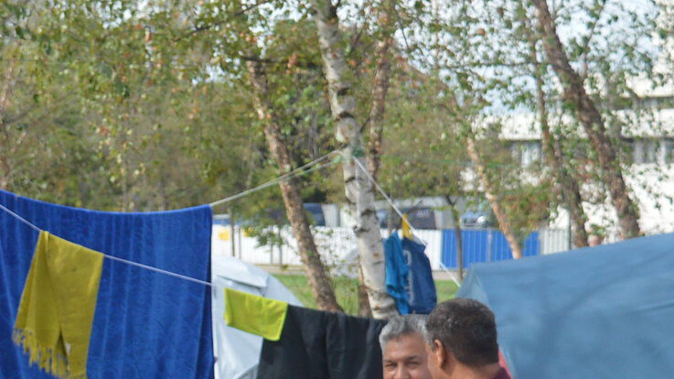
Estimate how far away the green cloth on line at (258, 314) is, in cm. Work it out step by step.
Edge pixels: (220, 288), (288, 305)
Physical size ~ 30.8 cm
Apparent size = sqrt((288 - 220)**2 + (305 - 288)**2) = 70 px
Focal length ~ 1590 px
Depth = focal length * physical size / apparent size = 1590 * 30.8 / 70 = 699.6 cm
